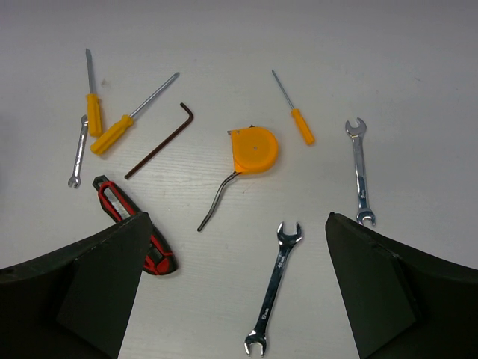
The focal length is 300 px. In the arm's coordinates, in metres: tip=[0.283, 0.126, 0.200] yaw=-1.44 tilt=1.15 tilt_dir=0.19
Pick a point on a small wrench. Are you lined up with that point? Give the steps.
Small wrench: at (287, 241)
Where the gripper would land if lowered straight down: (262, 246)
Gap right in the picture ≈ 0.029 m
Gap up in the picture ≈ 0.005 m
Picture right, in the arm's axes = (cos(yaw), sin(yaw)) = (cos(-1.44), sin(-1.44)) = (0.130, -0.991)
Picture up, in the arm's axes = (-sin(yaw), cos(yaw)) = (0.991, 0.130)
Move = gap right · picture right + gap up · picture up = 0.029 · (0.130, -0.991) + 0.005 · (0.991, 0.130) = (0.009, -0.028) m
Goal = tip + move = (0.283, 0.126) + (0.009, -0.028) = (0.292, 0.098) m
Distance to move = √(0.009² + (-0.028)²) = 0.029 m
Lined up (within 0.02 m)? 0.029 ≥ 0.02, so no
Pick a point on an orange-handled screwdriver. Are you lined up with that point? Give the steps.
Orange-handled screwdriver: at (93, 114)
Where the gripper would land if lowered straight down: (262, 246)
Gap right in the picture ≈ -0.230 m
Gap up in the picture ≈ 0.179 m
Picture right, in the arm's axes = (cos(yaw), sin(yaw)) = (cos(-1.44), sin(-1.44)) = (0.130, -0.991)
Picture up, in the arm's axes = (-sin(yaw), cos(yaw)) = (0.991, 0.130)
Move = gap right · picture right + gap up · picture up = -0.230 · (0.130, -0.991) + 0.179 · (0.991, 0.130) = (0.147, 0.251) m
Goal = tip + move = (0.283, 0.126) + (0.147, 0.251) = (0.430, 0.377) m
Distance to move = √(0.147² + 0.251²) = 0.291 m
Lined up (within 0.02 m)? 0.291 ≥ 0.02, so no
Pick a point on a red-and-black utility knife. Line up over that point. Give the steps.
Red-and-black utility knife: at (160, 262)
Where the gripper would land if lowered straight down: (262, 246)
Gap right in the picture ≈ -0.115 m
Gap up in the picture ≈ -0.018 m
Picture right, in the arm's axes = (cos(yaw), sin(yaw)) = (cos(-1.44), sin(-1.44)) = (0.130, -0.991)
Picture up, in the arm's axes = (-sin(yaw), cos(yaw)) = (0.991, 0.130)
Move = gap right · picture right + gap up · picture up = -0.115 · (0.130, -0.991) + (-0.018) · (0.991, 0.130) = (-0.033, 0.112) m
Goal = tip + move = (0.283, 0.126) + (-0.033, 0.112) = (0.250, 0.238) m
Distance to move = √((-0.033)² + 0.112²) = 0.117 m
Lined up before the move (within 0.02 m)? 0.117 ≥ 0.02, so no
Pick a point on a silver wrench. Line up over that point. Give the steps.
Silver wrench: at (73, 182)
Where the gripper would land if lowered straight down: (262, 246)
Gap right in the picture ≈ -0.255 m
Gap up in the picture ≈ 0.085 m
Picture right, in the arm's axes = (cos(yaw), sin(yaw)) = (cos(-1.44), sin(-1.44)) = (0.130, -0.991)
Picture up, in the arm's axes = (-sin(yaw), cos(yaw)) = (0.991, 0.130)
Move = gap right · picture right + gap up · picture up = -0.255 · (0.130, -0.991) + 0.085 · (0.991, 0.130) = (0.051, 0.264) m
Goal = tip + move = (0.283, 0.126) + (0.051, 0.264) = (0.334, 0.390) m
Distance to move = √(0.051² + 0.264²) = 0.269 m
Lined up before the move (within 0.02 m)? 0.269 ≥ 0.02, so no
